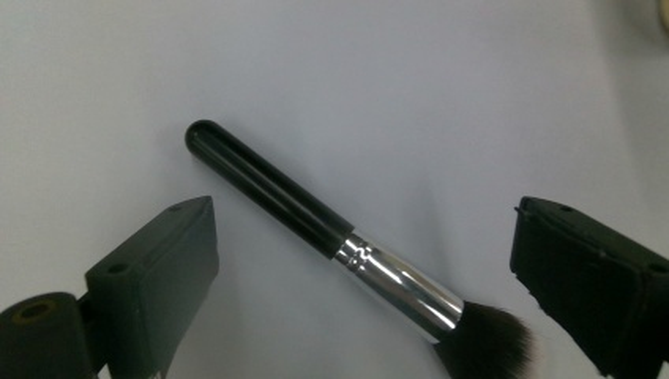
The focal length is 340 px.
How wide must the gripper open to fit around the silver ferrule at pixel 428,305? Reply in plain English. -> Width-wise, the silver ferrule at pixel 428,305 comes in at 17 millimetres.
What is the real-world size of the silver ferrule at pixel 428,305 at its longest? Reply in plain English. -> The actual length of the silver ferrule at pixel 428,305 is close to 51 millimetres.
